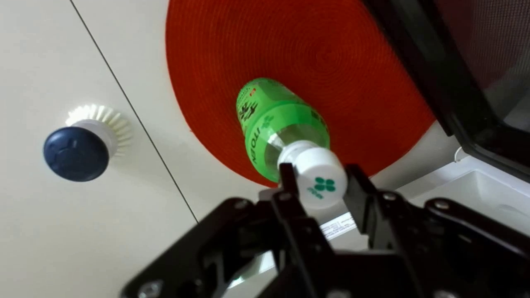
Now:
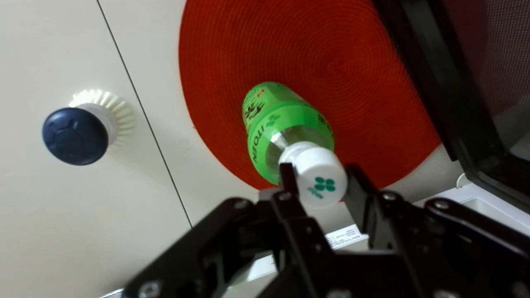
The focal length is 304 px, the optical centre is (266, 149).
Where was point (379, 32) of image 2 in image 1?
[364, 17]
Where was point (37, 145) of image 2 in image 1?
[40, 165]
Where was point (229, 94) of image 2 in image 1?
[222, 95]
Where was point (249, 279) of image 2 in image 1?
[261, 271]
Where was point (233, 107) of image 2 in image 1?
[227, 107]
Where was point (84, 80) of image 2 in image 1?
[77, 96]
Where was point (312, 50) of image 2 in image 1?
[299, 42]
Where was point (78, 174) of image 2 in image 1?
[83, 188]
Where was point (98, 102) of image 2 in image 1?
[94, 117]
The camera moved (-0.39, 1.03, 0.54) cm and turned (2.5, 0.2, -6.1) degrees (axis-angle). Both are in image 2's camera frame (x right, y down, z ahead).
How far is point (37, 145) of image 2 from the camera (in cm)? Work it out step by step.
Same point in image 1: (40, 165)
Lens distortion: small
With the camera's turn undone = (40, 165) rotated by (-2.5, -0.2, 6.1) degrees = (37, 154)
Disparity in y = 154 - 145 = 9 px, too small to triangulate
Depth by eye: about 35.8 cm
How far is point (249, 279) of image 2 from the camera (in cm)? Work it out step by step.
Same point in image 1: (261, 271)
Lens distortion: small
With the camera's turn undone = (261, 271) rotated by (-2.5, -0.2, 6.1) degrees = (246, 285)
Disparity in y = 285 - 279 = 6 px, too small to triangulate
Depth by eye: about 38.9 cm
